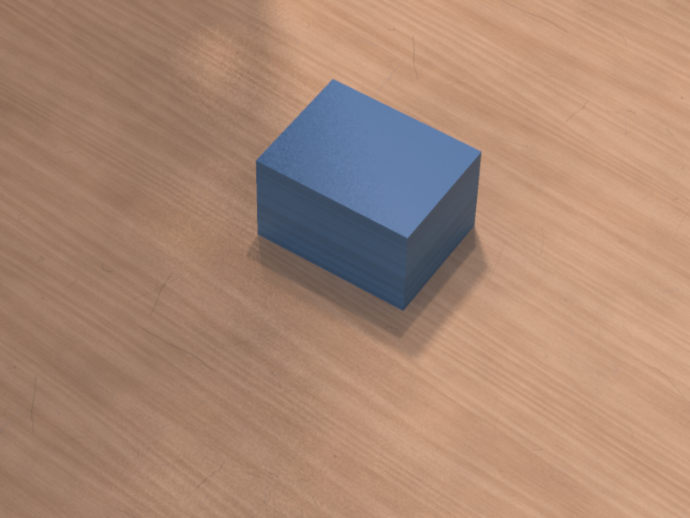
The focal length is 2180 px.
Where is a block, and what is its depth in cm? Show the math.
Position in the image: (367, 193)
Endpoints: (273, 142), (461, 241)
Apparent size = √((461 - 273)² + (241 - 142)²) = 212 px
Real size ≈ 7.0 cm
Distance from the camera = focal length × real size / apparent size = 2180 × 7.0 / 212 = 72.0 cm
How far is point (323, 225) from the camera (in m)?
0.688
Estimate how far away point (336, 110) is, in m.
0.699
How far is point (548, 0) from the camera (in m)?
0.785
